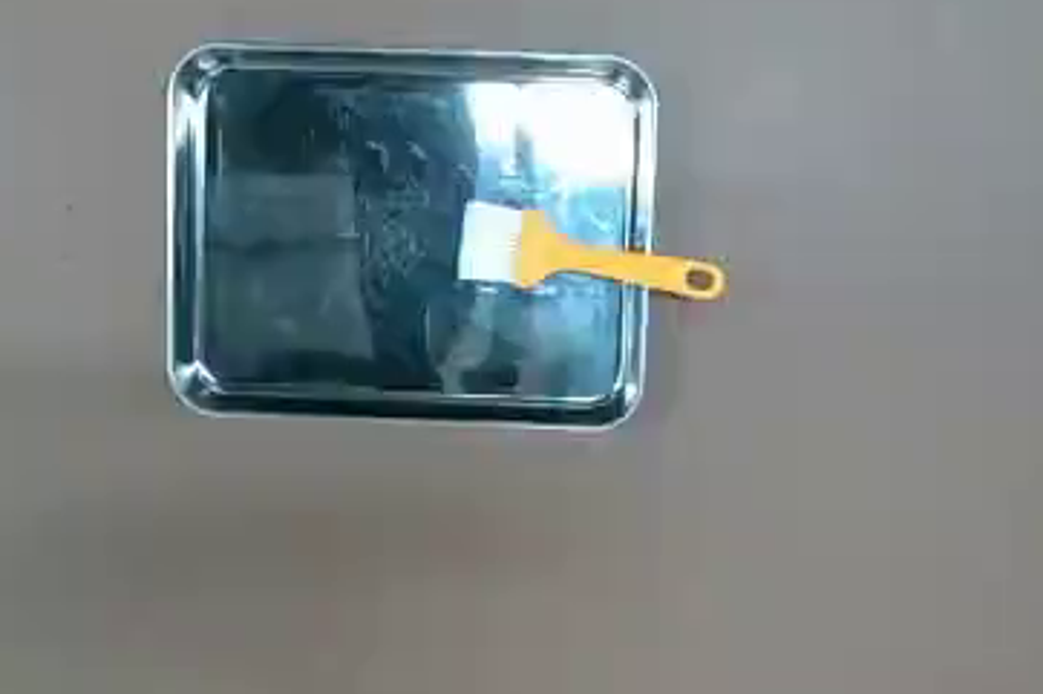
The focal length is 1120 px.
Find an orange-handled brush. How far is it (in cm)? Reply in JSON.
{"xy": [511, 246], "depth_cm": 62.3}
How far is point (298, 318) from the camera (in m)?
0.633
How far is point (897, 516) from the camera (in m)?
0.640
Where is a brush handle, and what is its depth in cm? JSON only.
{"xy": [690, 280], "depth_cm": 62.1}
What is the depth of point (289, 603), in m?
0.653
